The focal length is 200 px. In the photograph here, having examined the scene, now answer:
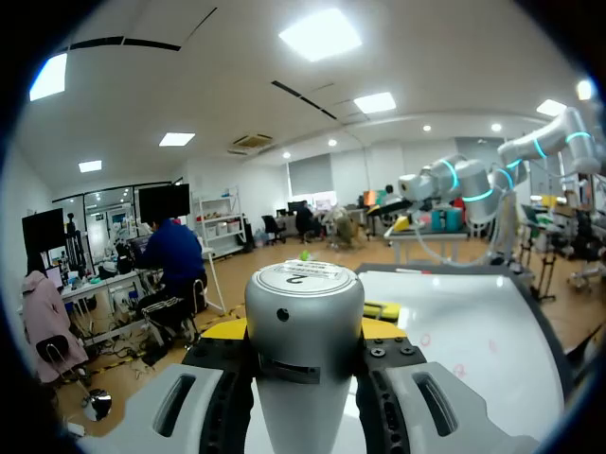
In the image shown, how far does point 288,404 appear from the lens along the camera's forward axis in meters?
0.066

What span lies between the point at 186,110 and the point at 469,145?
5.851 m

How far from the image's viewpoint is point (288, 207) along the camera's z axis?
19.847ft

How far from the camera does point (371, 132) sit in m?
3.923

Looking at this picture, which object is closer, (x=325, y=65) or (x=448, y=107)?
(x=325, y=65)

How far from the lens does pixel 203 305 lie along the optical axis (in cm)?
135.8

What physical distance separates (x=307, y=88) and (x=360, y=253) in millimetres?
2996

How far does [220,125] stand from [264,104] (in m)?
0.928

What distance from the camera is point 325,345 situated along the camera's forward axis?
2.53 inches

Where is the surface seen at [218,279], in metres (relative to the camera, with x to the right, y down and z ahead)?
(-1.512, 0.763, 3.089)

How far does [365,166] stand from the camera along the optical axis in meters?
4.996

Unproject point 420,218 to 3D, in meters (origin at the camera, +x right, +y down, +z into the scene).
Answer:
(1.018, -0.139, 1.607)

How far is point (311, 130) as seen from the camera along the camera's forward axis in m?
3.856

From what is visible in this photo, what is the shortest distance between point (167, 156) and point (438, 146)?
21.179 ft

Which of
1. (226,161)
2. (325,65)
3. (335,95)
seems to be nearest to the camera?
(325,65)

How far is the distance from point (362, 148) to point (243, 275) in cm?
428.6

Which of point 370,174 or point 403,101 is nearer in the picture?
point 403,101

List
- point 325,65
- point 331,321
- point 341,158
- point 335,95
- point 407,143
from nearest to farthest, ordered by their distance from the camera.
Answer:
point 331,321 → point 325,65 → point 335,95 → point 407,143 → point 341,158

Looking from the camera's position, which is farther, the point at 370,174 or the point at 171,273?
the point at 370,174

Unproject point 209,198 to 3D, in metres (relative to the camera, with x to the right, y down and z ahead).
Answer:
(-2.401, -0.886, 4.441)

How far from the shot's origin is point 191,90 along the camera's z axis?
1618mm

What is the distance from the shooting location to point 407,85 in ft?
6.583

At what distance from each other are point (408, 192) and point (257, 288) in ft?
1.738
